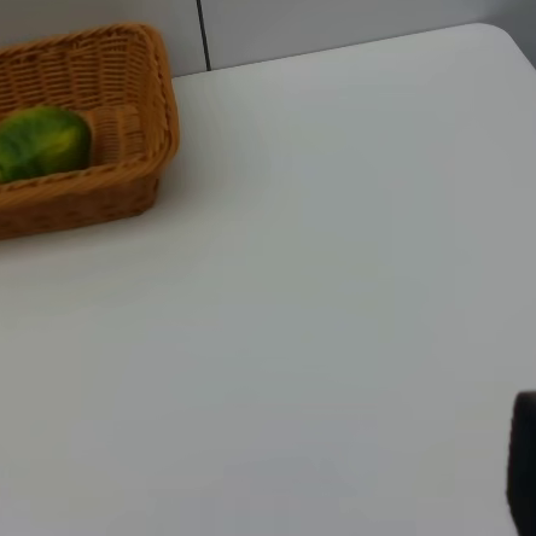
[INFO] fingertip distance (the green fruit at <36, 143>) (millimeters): 444
